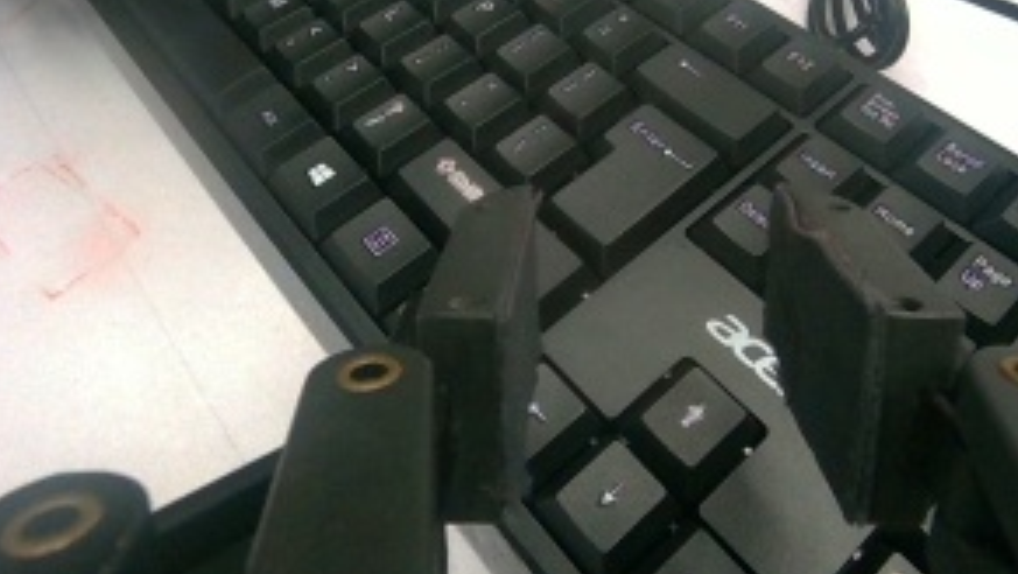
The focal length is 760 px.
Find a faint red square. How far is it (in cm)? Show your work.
Location: (54, 232)
Endpoints: (12, 267), (86, 182)
Size in the image = √((86 − 12)² + (267 − 182)²) = 113 px
Physical size ≈ 2.5 cm
Distance = focal length × physical size / size in the image = 760 × 2.5 / 113 = 16.8 cm
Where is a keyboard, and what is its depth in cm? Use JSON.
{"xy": [414, 40], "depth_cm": 18.9}
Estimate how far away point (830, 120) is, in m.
0.165
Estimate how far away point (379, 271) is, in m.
0.148
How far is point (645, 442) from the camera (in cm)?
12.7
